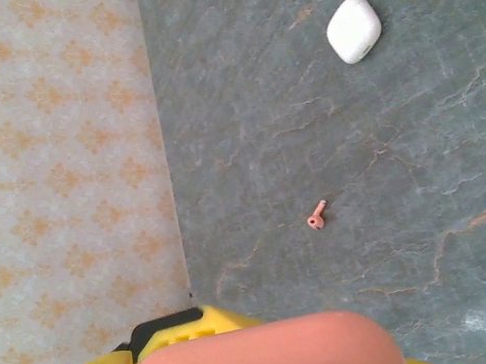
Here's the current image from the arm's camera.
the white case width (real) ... 4.4 centimetres
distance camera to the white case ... 33.2 centimetres
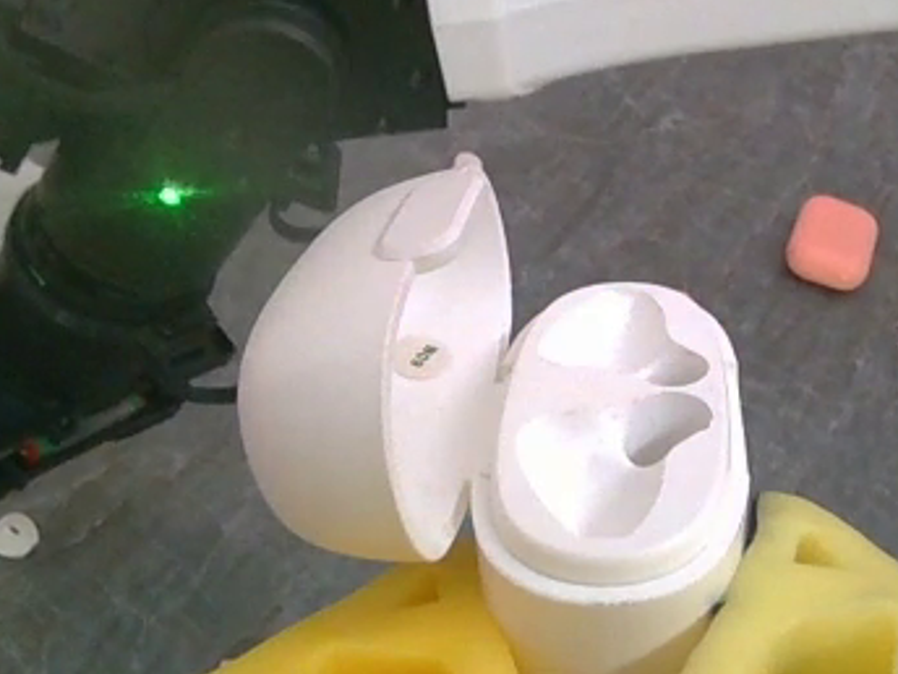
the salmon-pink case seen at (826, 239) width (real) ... 4.6 centimetres
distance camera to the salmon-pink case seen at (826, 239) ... 55.3 centimetres
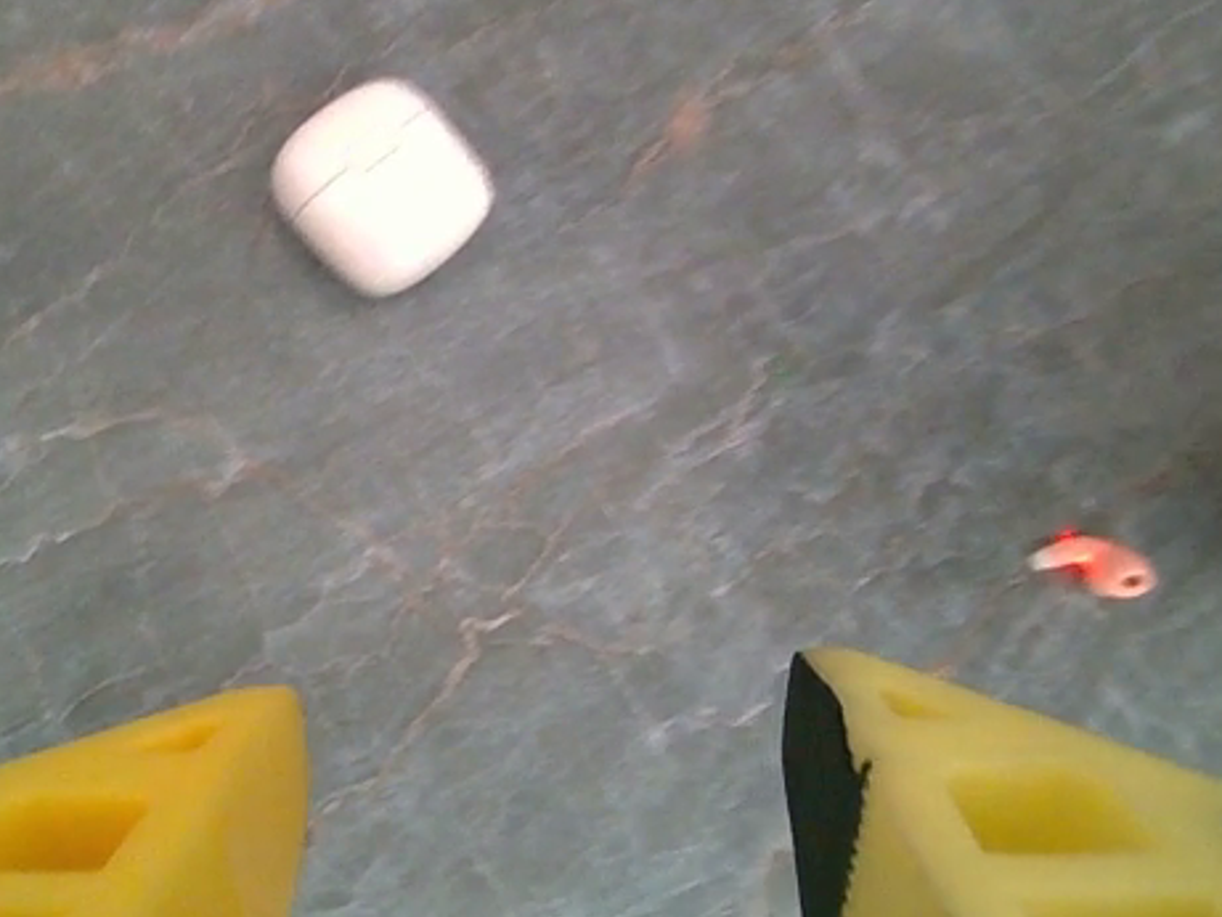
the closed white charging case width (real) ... 4.5 centimetres
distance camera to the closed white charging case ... 23.9 centimetres
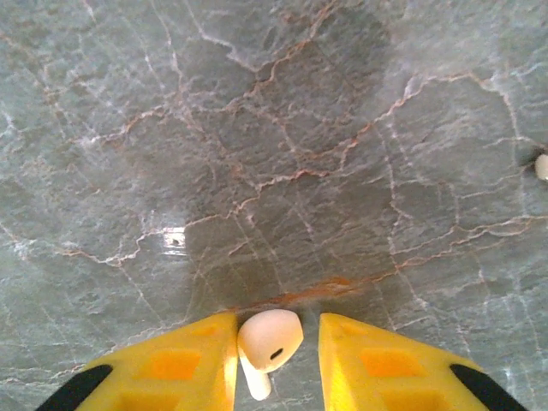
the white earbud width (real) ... 1.5 centimetres
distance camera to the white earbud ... 8.7 centimetres
